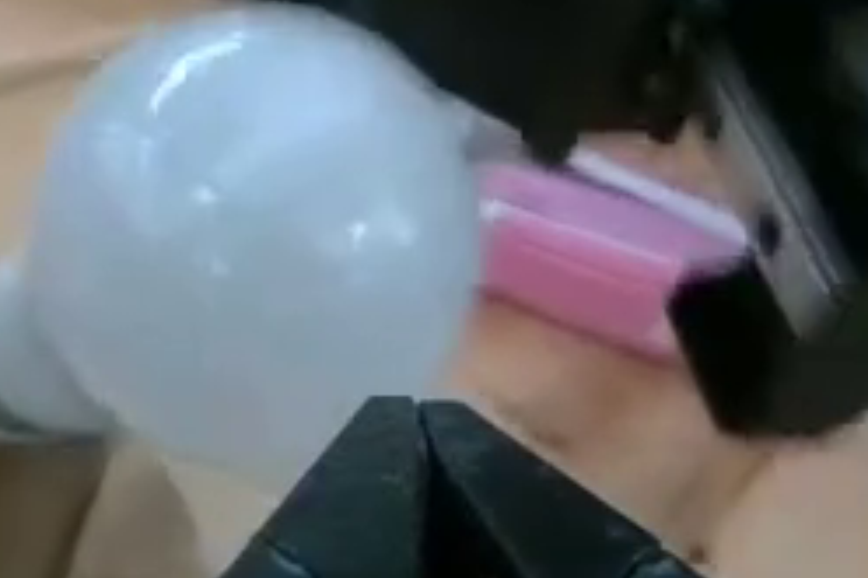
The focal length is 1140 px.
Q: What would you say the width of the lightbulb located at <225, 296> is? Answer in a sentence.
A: It's about 2.2 inches across.
